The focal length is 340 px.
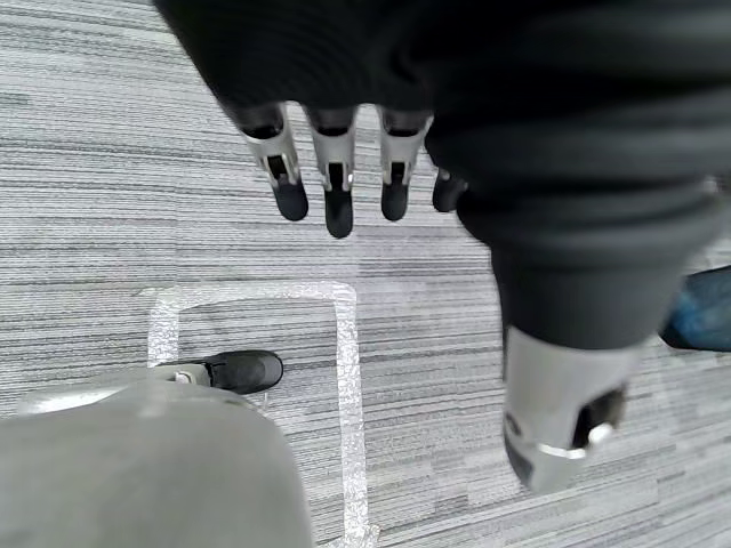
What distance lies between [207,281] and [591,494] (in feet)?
2.728

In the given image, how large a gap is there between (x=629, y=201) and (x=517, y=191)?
0.045 ft

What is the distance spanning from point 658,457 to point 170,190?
1115mm

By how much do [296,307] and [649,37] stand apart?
55.7 cm

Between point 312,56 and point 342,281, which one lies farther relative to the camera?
point 342,281

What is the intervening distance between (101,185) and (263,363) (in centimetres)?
35.4

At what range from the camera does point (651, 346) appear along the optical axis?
0.821 metres

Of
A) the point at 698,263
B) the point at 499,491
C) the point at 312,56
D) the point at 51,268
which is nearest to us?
the point at 312,56

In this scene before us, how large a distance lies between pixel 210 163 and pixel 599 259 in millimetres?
620

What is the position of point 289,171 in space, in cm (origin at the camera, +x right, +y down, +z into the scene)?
(-3.7, -4.7, 14.6)

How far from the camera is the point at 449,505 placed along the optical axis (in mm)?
599

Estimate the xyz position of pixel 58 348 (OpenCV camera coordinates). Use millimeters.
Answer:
(-432, 90, 467)

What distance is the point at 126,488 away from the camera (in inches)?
5.57

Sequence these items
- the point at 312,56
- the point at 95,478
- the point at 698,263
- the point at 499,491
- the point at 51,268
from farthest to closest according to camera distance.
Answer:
the point at 698,263 → the point at 499,491 → the point at 51,268 → the point at 95,478 → the point at 312,56

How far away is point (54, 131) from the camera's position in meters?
0.498

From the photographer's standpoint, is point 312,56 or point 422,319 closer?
point 312,56

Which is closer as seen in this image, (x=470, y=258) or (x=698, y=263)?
(x=470, y=258)

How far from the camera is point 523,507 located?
25.32 inches

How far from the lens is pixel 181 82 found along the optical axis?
56.2 centimetres

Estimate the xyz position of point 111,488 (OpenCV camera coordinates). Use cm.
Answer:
(-10.7, 8.3, 13.8)

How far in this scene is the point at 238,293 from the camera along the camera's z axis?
21.37 inches

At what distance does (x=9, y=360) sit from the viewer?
0.448 metres

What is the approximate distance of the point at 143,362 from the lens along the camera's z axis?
19.46 inches
